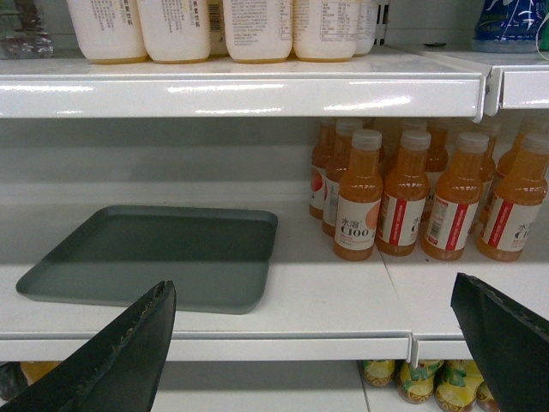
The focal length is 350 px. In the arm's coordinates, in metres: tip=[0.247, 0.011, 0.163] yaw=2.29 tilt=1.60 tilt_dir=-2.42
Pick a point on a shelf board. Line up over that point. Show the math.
Shelf board: pixel (389, 81)
Spot straight below the gripper: below the picture
Offset right in the picture: about 0.075 m
Offset up in the picture: about 0.218 m
Picture right, in the arm's axes = (cos(yaw), sin(yaw)) = (cos(2.29), sin(2.29)) = (-0.659, 0.752)
Picture up, in the arm's axes = (-sin(yaw), cos(yaw)) = (-0.752, -0.659)
Move = offset right * picture right + offset up * picture up = 0.075 * (-0.659, 0.752) + 0.218 * (-0.752, -0.659) = (-0.213, -0.087) m
Goal = tip + move = (0.247, 0.011) + (-0.213, -0.087) = (0.034, -0.076) m
Length of the move = sqrt((-0.213)^2 + (-0.087)^2) = 0.230 m
Already lined up (within 0.02 m)? 0.230 >= 0.02, so no
